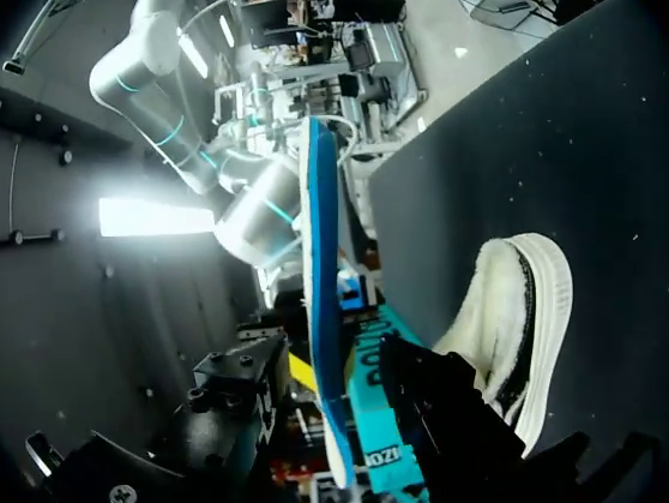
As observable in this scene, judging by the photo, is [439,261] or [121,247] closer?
[439,261]

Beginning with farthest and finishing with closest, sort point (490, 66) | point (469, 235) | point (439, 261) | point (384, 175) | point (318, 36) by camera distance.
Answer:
point (318, 36) > point (490, 66) > point (384, 175) > point (439, 261) > point (469, 235)

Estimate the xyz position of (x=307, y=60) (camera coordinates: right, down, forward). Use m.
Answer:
(-0.261, -1.801, 1.890)

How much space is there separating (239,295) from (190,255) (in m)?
2.167

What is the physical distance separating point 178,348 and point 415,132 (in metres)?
4.114

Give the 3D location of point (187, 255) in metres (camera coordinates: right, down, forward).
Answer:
(-2.617, 0.068, 3.984)

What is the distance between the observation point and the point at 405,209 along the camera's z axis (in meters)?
0.446

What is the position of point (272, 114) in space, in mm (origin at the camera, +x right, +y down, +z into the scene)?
(-479, -1054, 1714)

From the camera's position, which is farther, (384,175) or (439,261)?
(384,175)

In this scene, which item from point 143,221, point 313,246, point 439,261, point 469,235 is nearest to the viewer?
point 313,246

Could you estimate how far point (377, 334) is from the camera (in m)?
0.540

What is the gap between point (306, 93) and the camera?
332.7cm

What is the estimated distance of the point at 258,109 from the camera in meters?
1.531

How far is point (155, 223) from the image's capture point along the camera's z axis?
1972 mm

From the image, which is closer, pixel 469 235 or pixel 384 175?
pixel 469 235

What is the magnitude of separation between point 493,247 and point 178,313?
4.272 m

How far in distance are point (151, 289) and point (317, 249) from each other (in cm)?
344.0

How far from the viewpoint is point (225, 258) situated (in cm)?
573.4

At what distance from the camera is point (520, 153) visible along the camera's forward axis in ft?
0.489

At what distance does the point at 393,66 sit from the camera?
1456mm

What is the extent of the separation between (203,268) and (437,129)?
16.638 feet

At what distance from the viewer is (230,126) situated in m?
1.240

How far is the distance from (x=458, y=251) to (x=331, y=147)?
25.4cm
